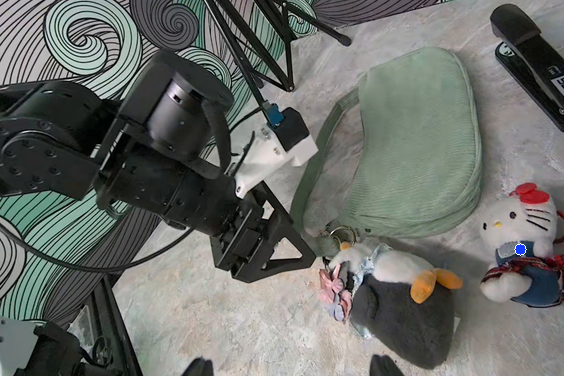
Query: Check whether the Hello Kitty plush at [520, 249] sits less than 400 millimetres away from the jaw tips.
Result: Yes
